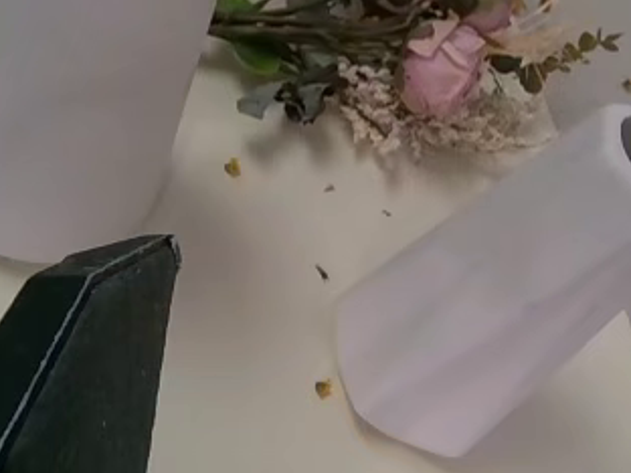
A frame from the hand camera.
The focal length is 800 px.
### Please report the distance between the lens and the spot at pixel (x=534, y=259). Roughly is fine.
I'd say 23 cm.

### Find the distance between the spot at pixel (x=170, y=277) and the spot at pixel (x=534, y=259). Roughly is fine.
Estimated: 15 cm.

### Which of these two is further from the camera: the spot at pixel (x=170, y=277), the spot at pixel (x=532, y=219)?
Farther: the spot at pixel (x=532, y=219)

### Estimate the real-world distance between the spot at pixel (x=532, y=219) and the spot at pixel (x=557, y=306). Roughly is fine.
Close to 3 cm.

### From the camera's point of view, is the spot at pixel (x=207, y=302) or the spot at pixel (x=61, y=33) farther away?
The spot at pixel (x=207, y=302) sits farther back.

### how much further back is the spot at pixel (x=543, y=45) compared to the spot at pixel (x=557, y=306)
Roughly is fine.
Roughly 20 cm farther from the camera.

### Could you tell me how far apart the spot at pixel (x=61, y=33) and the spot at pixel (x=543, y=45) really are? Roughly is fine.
Just about 30 cm.

